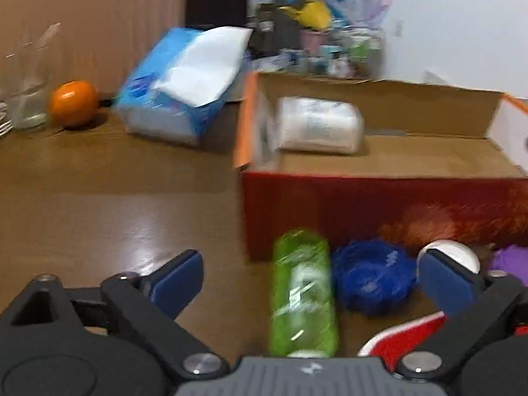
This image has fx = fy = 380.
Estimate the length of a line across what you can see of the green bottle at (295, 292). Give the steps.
Actual size ≈ 3.5 cm
Edges: (269, 292), (334, 292)
Size in the image = 334 - 269 = 65 px
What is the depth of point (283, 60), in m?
2.794
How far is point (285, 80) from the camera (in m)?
0.417
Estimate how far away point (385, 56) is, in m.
2.059
